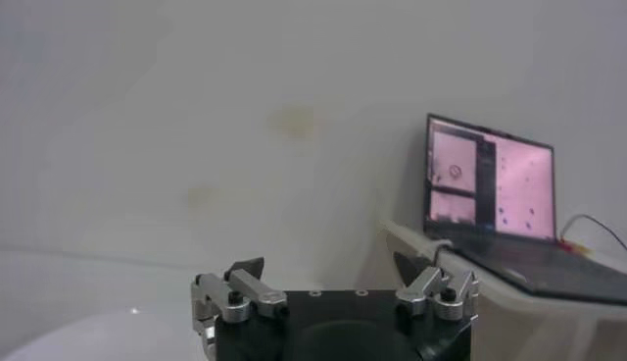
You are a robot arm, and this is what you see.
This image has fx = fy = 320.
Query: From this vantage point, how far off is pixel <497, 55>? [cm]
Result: 77 cm
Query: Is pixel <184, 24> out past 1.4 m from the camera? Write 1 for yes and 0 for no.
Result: 0
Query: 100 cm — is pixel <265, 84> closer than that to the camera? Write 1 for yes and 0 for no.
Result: 1
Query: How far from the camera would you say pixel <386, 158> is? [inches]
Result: 29 in
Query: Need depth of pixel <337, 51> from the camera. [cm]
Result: 67 cm
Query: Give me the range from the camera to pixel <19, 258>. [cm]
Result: 54 cm
